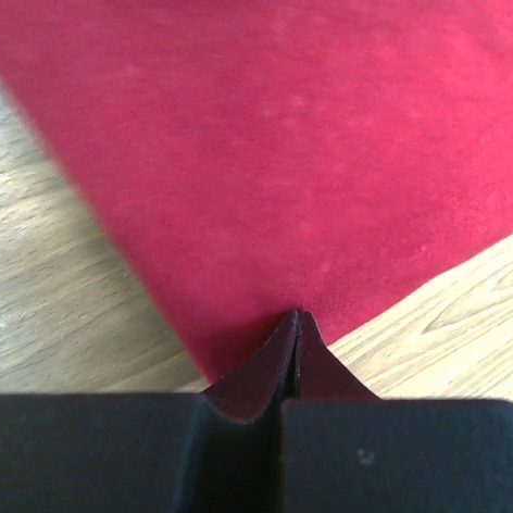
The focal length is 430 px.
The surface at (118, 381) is 0 centimeters above the table.
